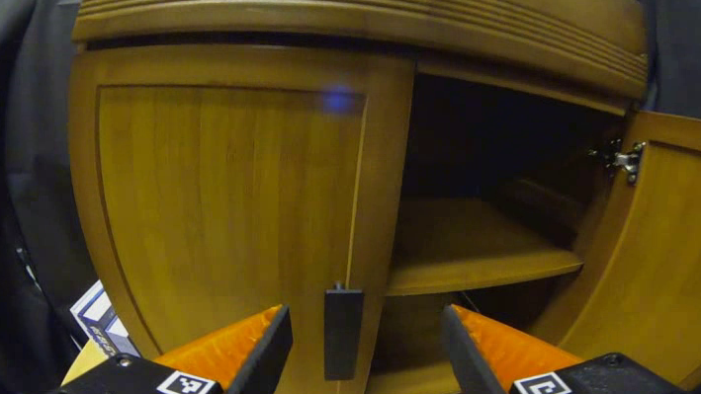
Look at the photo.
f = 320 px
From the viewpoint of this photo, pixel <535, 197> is 0.40 m away.
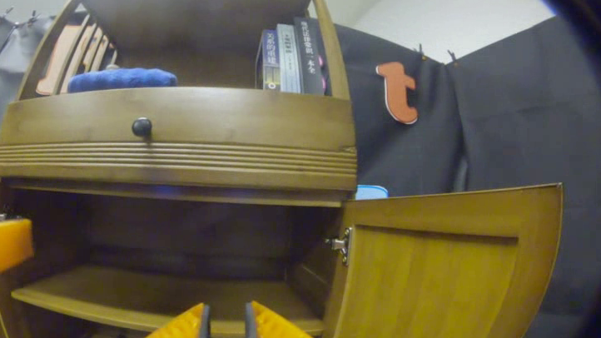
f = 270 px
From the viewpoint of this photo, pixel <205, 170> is 0.28 m away.
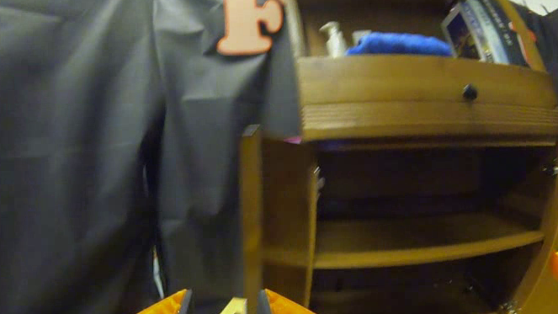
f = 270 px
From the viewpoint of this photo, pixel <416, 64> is 0.36 m away.
